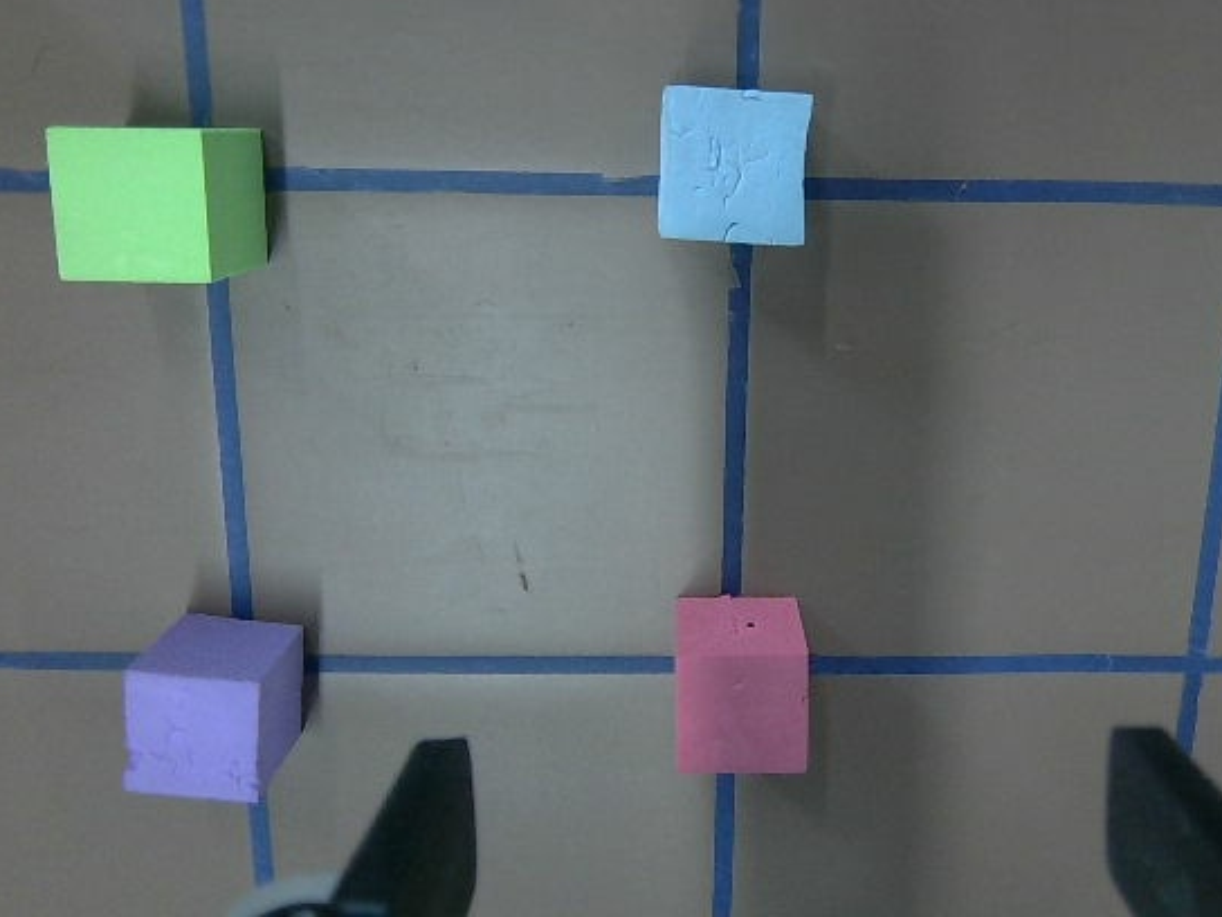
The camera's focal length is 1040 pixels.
Q1. Pushing a blind up over this picture from the bottom, which disappears first: the top blue block at x=733, y=142 or the purple cube at x=214, y=691?
A1. The purple cube.

Q2. Suppose the top blue block at x=733, y=142 is rotated so it points at the purple cube at x=214, y=691. Does it then point right or left in the camera's view?
A2. Left.

Q3. If this photo were rotated 180 degrees, which side of the top blue block at x=733, y=142 would the purple cube at x=214, y=691 be on: right or left?
A3. Right.

